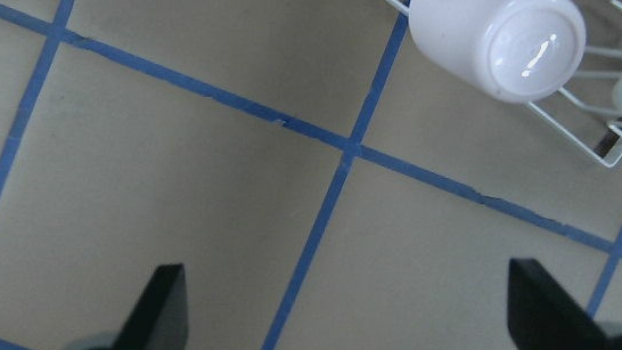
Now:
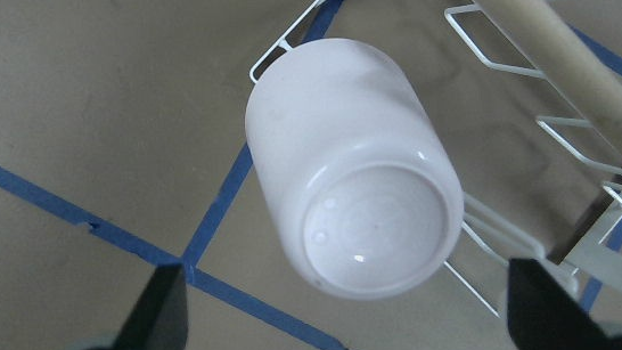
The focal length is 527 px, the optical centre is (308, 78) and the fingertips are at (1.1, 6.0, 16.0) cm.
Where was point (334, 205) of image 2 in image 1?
[504, 42]
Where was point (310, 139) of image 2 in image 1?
[480, 6]
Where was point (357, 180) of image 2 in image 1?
[517, 23]
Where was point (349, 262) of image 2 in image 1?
[517, 76]
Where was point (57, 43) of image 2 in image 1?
out of view
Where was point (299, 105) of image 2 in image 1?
out of view
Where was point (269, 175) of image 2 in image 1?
[454, 34]
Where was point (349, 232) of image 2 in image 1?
[515, 57]
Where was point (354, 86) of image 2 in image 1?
out of view
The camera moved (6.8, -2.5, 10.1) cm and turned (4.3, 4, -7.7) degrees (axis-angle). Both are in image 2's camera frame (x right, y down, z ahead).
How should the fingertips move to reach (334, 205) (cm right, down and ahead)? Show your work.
Match in image 1: (504, 42)
Lens distortion: small
Without the rotation = (504, 42) rotated by (-4.3, -4, 7.7) degrees = (463, 105)
Shift in x = 463 - 334 = 129 px
Pixels from centre = 463 - 308 = 155 px
Depth = (focal length * move right - pixels from centre * move ahead) / shift = (527 * 6.8 - 155 * 10.1) / 129 = (3583.6 - 1565.5) / 129 = 2018.1 / 129 = 15.6 cm
Right of the camera = (x - centre x) * depth / focal length = (334 - 308) * 15.6 / 527 = 0.8 cm
Down from the camera = (y - centre y) * depth / focal length = (205 - 78) * 15.6 / 527 = 3.8 cm
Offset = (right, down, depth) - fingertips = (0.8, 3.8, 15.6) - (1.1, 6.0, 16.0) = (-0.3, -2.2, -0.4) cm
Between the fingers? no
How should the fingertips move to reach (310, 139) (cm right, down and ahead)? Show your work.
Match in image 1: (480, 6)
Lens distortion: small
Without the rotation = (480, 6) rotated by (-4.3, -4, 7.7) degrees = (445, 67)
Shift in x = 445 - 310 = 135 px
Pixels from centre = 445 - 308 = 137 px
Depth = (focal length * move right - pixels from centre * move ahead) / shift = (527 * 6.8 - 137 * 10.1) / 135 = (3583.6 - 1383.7) / 135 = 2199.9 / 135 = 16.3 cm
Right of the camera = (x - centre x) * depth / focal length = (310 - 308) * 16.3 / 527 = 0.1 cm
Down from the camera = (y - centre y) * depth / focal length = (139 - 78) * 16.3 / 527 = 1.9 cm
Offset = (right, down, depth) - fingertips = (0.1, 1.9, 16.3) - (1.1, 6.0, 16.0) = (-1.0, -4.1, 0.3) cm
Between the fingers? no
